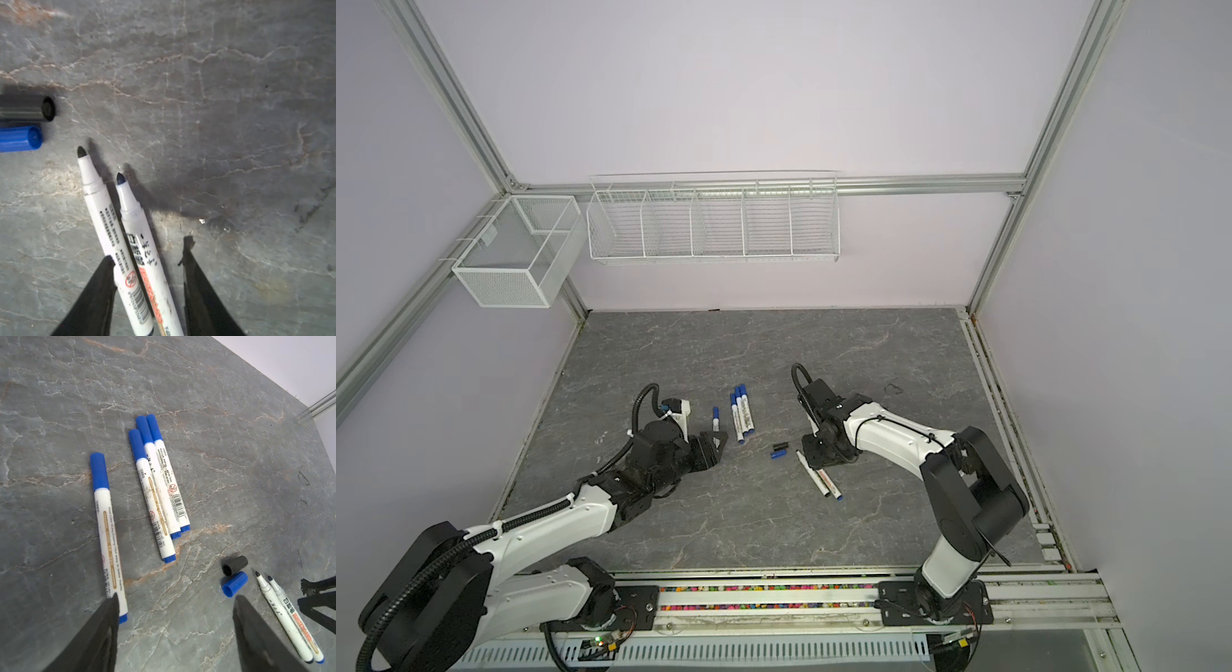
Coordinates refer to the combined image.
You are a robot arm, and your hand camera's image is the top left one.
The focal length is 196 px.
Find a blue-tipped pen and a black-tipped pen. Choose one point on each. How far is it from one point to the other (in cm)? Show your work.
Blue-tipped pen: pixel (138, 228), depth ≈ 10.8 cm
Black-tipped pen: pixel (105, 222), depth ≈ 11.0 cm
Difference across the image ≈ 1.9 cm
Depth difference = 11.0 - 10.8 = 0.2 cm
Total distance = √(difference across the image² + depth difference²) = √(1.9² + 0.2²) = 1.9 cm
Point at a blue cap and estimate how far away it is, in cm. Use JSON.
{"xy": [6, 139], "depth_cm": 10.5}
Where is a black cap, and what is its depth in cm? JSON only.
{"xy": [17, 107], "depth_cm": 10.0}
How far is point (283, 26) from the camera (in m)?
0.087
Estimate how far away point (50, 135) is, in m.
0.115
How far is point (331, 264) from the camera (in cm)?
11.3
